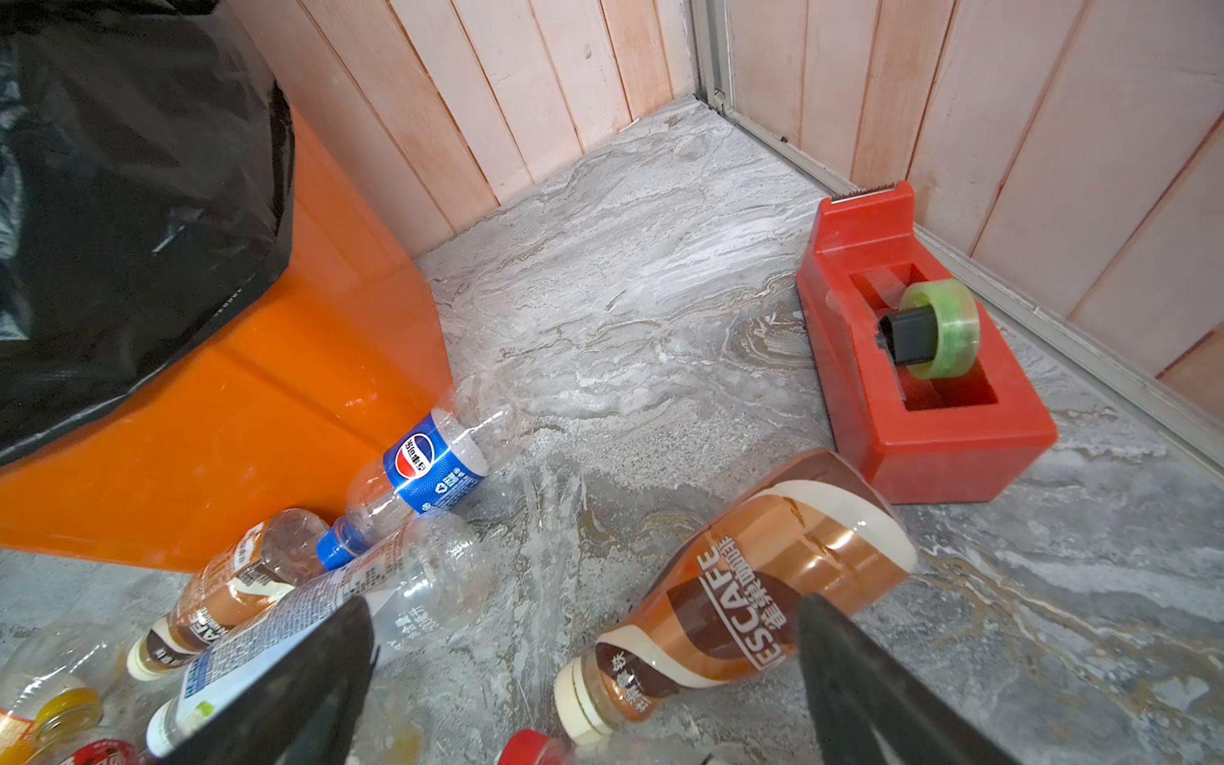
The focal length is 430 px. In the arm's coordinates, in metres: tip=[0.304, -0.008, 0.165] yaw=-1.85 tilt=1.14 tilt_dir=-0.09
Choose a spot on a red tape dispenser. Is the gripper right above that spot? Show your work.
Red tape dispenser: at (903, 317)
Spot straight below the gripper: (676, 659)
Error right in the picture ≈ 0.122 m
Error up in the picture ≈ 0.112 m
Picture right, in the arm's axes = (cos(yaw), sin(yaw)) = (cos(-1.85), sin(-1.85)) = (-0.276, -0.961)
Picture up, in the arm's axes = (-sin(yaw), cos(yaw)) = (0.961, -0.276)
Move = error right × picture right + error up × picture up = 0.122 × (-0.276, -0.961) + 0.112 × (0.961, -0.276) = (0.074, -0.148) m
New position = tip + move = (0.304, -0.008) + (0.074, -0.148) = (0.378, -0.156) m
Length of the move = √(0.074² + (-0.148)²) = 0.165 m
Lined up (within 0.02 m)? 0.165 ≥ 0.02, so no
